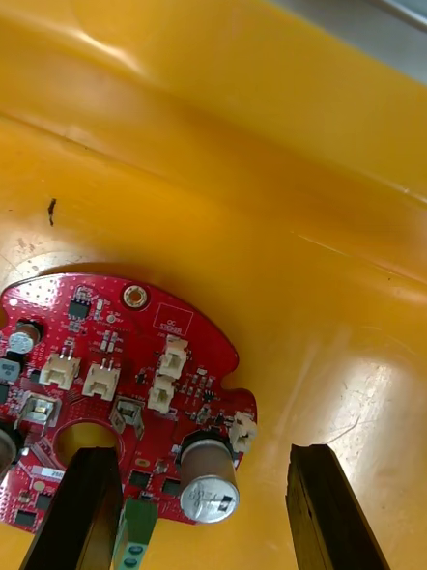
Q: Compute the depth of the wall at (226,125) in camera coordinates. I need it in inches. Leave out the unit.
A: 4.4
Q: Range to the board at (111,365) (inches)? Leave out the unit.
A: 4.1
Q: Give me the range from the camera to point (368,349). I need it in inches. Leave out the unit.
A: 5.0
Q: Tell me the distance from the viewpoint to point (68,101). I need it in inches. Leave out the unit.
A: 4.1
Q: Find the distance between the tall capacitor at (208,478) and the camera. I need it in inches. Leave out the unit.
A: 3.9
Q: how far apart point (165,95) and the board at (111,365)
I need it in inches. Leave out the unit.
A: 3.1
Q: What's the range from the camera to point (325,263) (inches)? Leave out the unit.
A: 4.8
